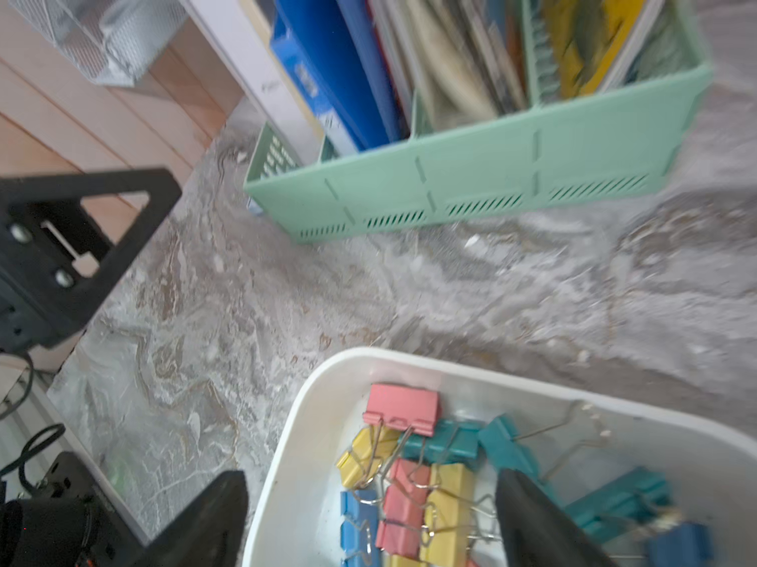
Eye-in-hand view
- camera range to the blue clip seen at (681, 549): 15.7 centimetres
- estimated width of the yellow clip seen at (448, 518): 2.8 centimetres
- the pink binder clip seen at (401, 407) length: 4.9 centimetres
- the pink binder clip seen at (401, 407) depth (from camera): 22.9 centimetres
